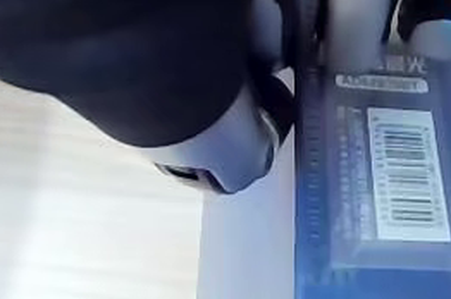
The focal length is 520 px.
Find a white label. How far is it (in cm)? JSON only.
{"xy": [408, 196], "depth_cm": 11.1}
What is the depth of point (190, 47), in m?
0.069
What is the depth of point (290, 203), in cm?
11.0
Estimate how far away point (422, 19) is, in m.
0.113
